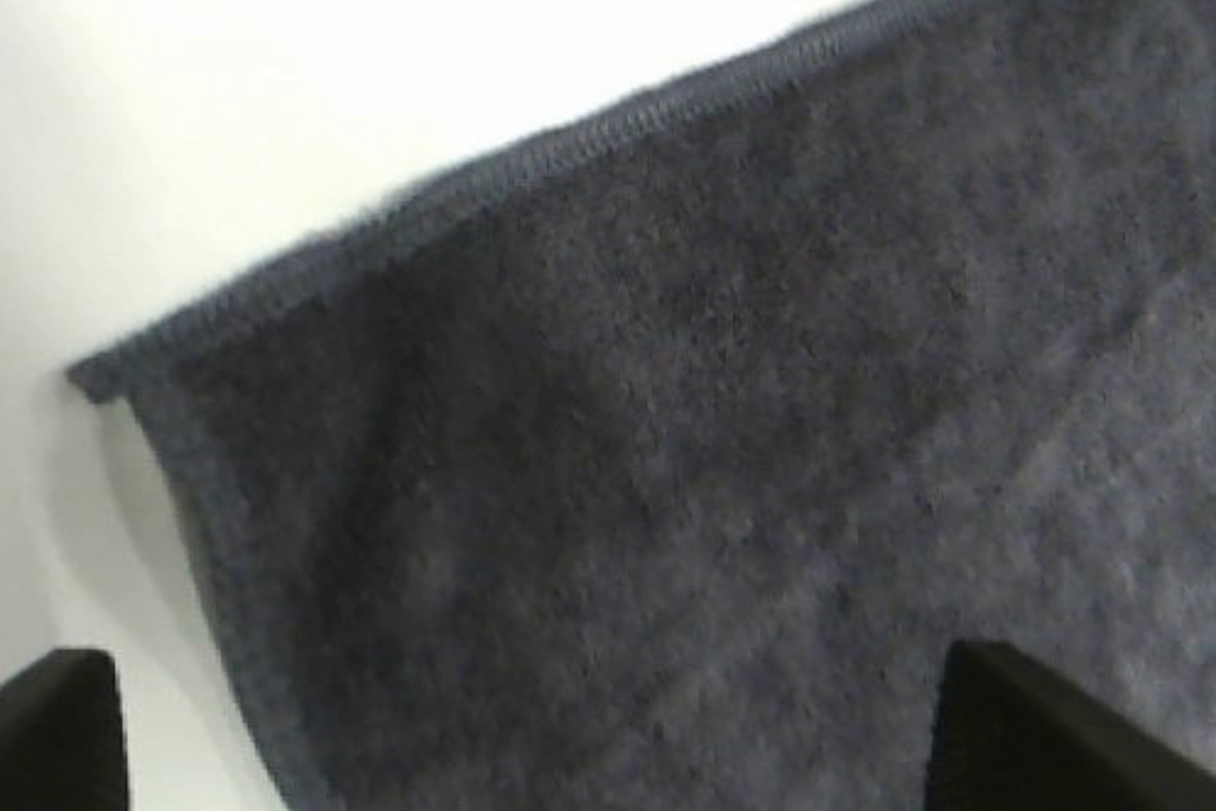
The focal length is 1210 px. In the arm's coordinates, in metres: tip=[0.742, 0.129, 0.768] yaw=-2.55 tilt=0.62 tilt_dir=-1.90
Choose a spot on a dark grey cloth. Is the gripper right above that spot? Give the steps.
Dark grey cloth: pixel (609, 479)
Going straight down, the gripper lands at: (378, 661)
Error right in the image ≈ 0.035 m
Error up in the image ≈ 0.022 m
Image right, in the arm's axes = (cos(yaw), sin(yaw)) = (cos(-2.55), sin(-2.55)) = (-0.830, -0.558)
Image up, in the arm's axes = (-sin(yaw), cos(yaw)) = (0.558, -0.830)
Move = error right × image right + error up × image up = 0.035 × (-0.830, -0.558) + 0.022 × (0.558, -0.830) = (-0.017, -0.038) m
New position = tip + move = (0.742, 0.129) + (-0.017, -0.038) = (0.725, 0.091) m
Length of the move = √((-0.017)² + (-0.038)²) = 0.042 m
Lined up (within 0.02 m)? 0.042 ≥ 0.02, so no
